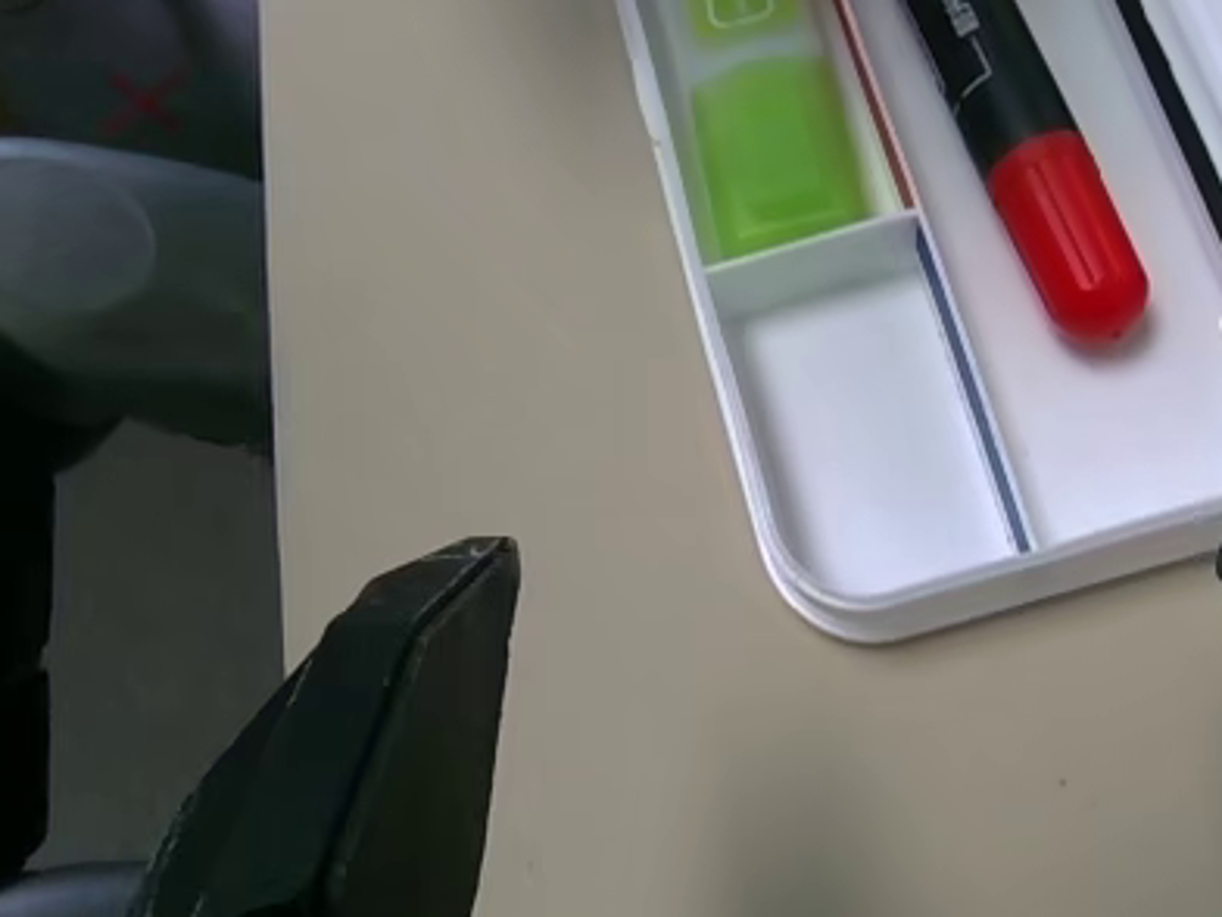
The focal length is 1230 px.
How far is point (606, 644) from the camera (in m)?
0.191
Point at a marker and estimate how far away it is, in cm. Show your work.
Position in the image: (1027, 145)
Opposite edges: (935, 72), (1027, 26)
Size in the image = sqrt((1027 - 935)**2 + (72 - 26)**2) = 103 px
Physical size ~ 1.7 cm
Distance from the camera = focal length * physical size / size in the image = 1230 * 1.7 / 103 = 20.3 cm
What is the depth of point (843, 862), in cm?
17.6
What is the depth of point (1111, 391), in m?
0.191
